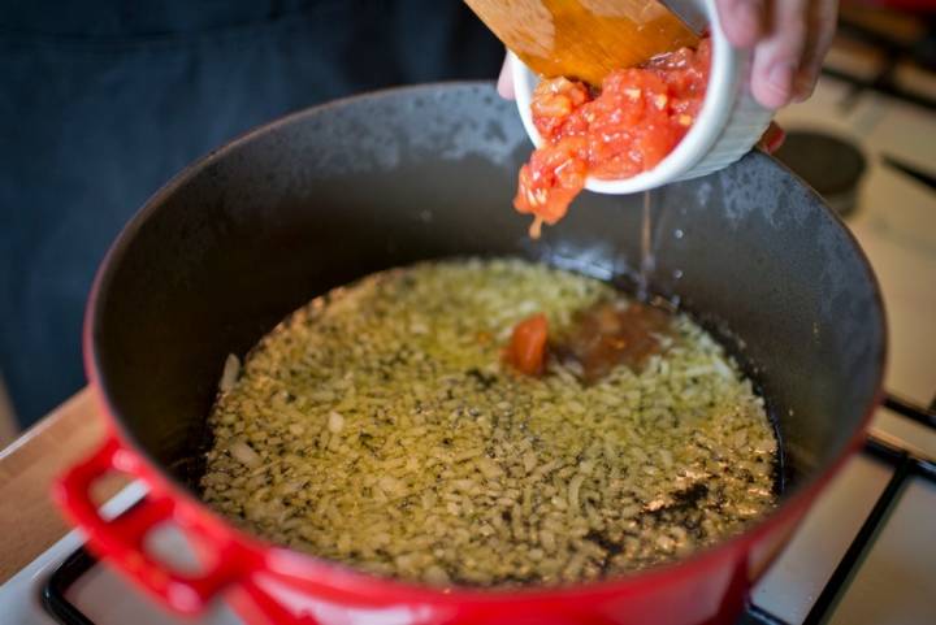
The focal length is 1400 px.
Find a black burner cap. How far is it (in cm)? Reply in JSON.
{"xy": [824, 165], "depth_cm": 77.1}
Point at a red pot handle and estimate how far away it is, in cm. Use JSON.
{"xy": [138, 528], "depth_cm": 47.5}
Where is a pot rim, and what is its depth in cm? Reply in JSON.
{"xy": [401, 587], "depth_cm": 43.5}
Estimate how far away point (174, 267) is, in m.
0.617
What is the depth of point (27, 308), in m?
0.829
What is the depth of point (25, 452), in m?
0.623
